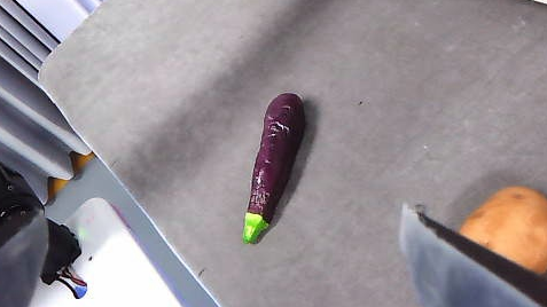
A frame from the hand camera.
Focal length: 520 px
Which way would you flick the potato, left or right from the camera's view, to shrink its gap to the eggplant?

Left.

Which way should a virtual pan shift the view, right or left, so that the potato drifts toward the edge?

Left.

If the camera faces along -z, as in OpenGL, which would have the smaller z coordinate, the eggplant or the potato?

The eggplant.

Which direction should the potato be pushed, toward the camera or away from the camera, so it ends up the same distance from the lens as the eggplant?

Away from the camera.

